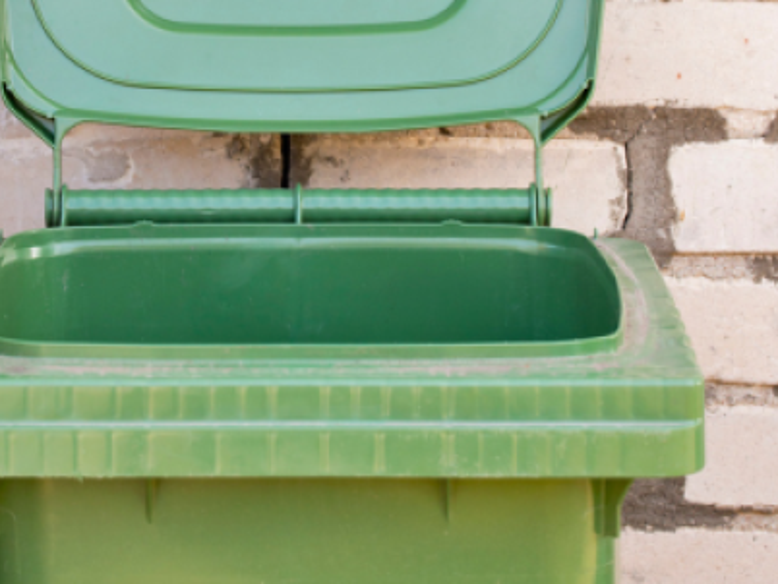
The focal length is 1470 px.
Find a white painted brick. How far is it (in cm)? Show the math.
Location: (480, 167)
Endpoints: (306, 151), (624, 186)
Size in pixels = √((624 - 306)² + (186 - 151)²) = 320 px
Physical size ≈ 26.5 cm
Depth = focal length × physical size / size in pixels = 1470 × 26.5 / 320 = 121.7 cm
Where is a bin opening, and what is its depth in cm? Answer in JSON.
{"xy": [295, 289], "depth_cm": 101.5}
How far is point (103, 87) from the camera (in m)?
1.077
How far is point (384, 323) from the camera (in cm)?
103.1
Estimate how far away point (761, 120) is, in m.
1.217
